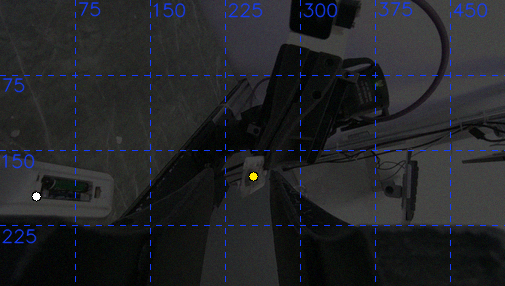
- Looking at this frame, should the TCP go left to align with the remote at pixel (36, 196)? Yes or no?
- Yes.
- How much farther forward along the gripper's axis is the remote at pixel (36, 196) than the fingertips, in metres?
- 0.021 metres.
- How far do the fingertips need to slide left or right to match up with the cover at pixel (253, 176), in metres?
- Right by 0.007 metres.
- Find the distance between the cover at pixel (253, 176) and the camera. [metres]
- 0.159 metres.
